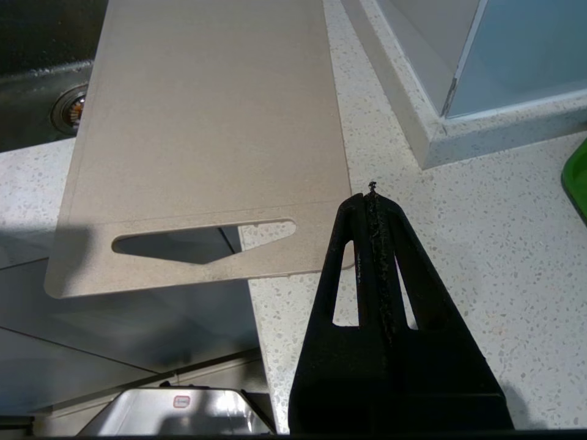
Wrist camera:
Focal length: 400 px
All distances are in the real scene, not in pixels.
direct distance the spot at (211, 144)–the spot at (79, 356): 47.0 cm
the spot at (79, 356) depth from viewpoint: 62.6 cm
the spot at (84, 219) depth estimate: 32.4 cm
